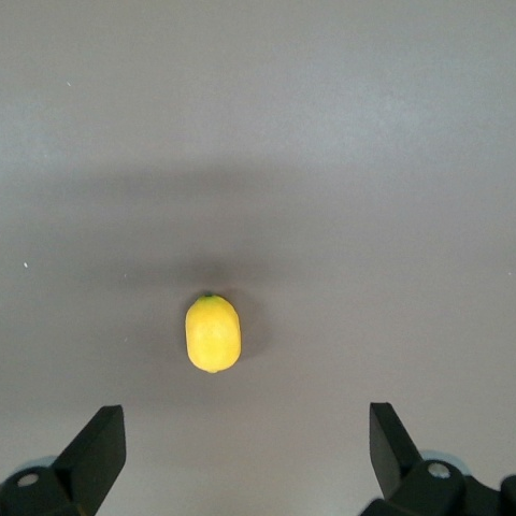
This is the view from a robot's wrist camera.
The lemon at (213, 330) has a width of 2.2 in.
